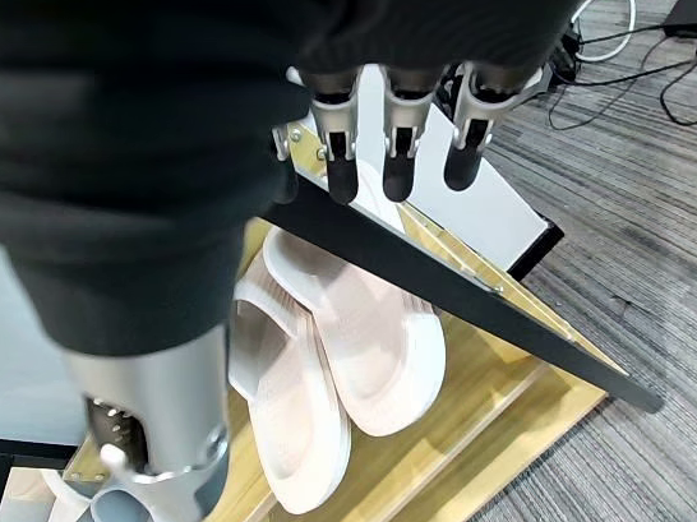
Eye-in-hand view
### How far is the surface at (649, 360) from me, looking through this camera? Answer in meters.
Maybe 0.588 m.

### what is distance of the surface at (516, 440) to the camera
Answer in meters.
It's roughly 0.572 m from the lens.

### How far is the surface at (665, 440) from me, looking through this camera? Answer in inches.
I'd say 21.2 in.

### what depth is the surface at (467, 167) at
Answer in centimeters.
That's 17.4 cm.

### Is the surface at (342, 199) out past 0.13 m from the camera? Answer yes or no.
Yes

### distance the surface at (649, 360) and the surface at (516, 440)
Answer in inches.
Close to 8.5 in.

